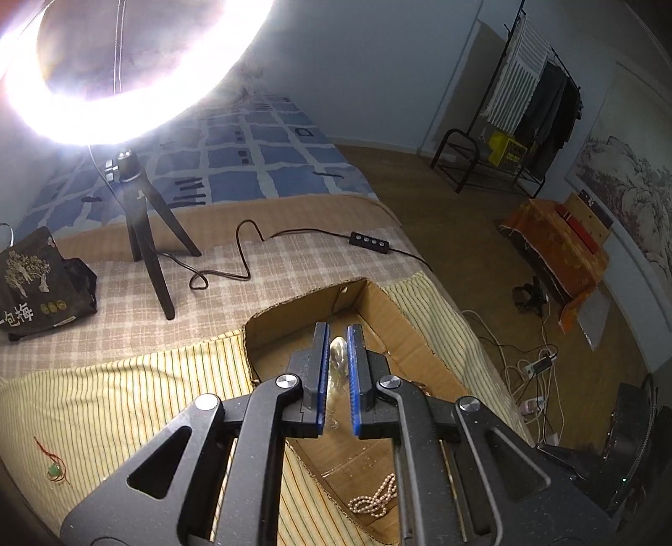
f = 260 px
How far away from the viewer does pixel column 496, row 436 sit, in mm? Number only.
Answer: 49
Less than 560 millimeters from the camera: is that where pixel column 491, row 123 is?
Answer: No.
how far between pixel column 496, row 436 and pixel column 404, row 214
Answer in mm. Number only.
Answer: 1243
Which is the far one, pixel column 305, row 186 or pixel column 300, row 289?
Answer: pixel column 305, row 186
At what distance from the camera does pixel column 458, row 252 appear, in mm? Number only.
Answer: 1126
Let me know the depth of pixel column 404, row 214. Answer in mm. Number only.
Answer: 1222
